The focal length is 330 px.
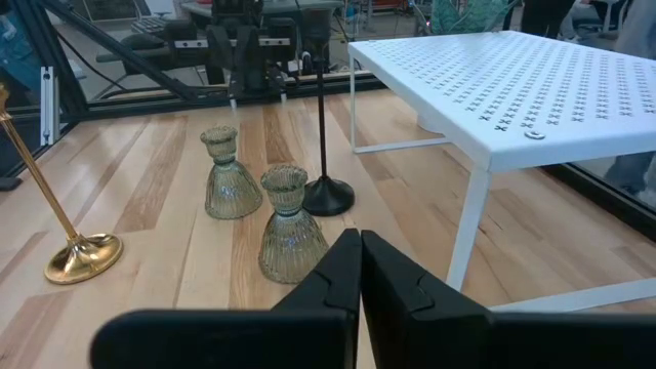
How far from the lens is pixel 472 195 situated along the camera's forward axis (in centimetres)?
19.1

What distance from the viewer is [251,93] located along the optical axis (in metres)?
0.703

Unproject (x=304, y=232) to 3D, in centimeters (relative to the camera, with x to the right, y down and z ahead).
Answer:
(-2.1, 4.1, 29.7)

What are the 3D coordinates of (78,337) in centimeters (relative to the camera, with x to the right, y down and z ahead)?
(-19.7, 12.0, 25.9)

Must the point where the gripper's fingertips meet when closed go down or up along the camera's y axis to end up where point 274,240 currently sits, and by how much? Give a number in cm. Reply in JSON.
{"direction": "down", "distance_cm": 3.0}

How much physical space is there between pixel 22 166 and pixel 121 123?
0.181 metres

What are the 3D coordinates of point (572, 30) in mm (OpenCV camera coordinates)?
(3014, -1920, 4065)

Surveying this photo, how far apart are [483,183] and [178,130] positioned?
561 millimetres

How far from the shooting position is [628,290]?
27.6cm

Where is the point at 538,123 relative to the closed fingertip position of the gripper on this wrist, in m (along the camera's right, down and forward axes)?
(0.109, -0.054, 0.078)

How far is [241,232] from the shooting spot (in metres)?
0.359

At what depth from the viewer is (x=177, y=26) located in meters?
0.487

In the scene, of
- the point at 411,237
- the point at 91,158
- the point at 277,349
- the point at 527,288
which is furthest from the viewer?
the point at 91,158

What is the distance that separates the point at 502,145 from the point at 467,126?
2.5 cm

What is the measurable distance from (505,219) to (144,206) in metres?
0.422

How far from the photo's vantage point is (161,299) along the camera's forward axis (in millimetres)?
287

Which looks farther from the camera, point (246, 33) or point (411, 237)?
point (246, 33)

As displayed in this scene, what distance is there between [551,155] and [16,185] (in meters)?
0.618

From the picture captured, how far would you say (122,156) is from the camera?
20.72 inches

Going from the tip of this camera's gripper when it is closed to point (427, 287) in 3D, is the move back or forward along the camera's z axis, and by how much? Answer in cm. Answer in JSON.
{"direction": "back", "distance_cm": 4.3}

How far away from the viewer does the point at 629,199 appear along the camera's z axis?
34.8 cm

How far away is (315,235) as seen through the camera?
306 mm

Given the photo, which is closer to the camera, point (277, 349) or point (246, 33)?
point (277, 349)

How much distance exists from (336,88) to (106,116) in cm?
48.5

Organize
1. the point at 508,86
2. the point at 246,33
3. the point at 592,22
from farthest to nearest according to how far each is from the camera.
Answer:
the point at 592,22, the point at 246,33, the point at 508,86

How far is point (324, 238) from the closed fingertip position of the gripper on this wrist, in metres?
0.217
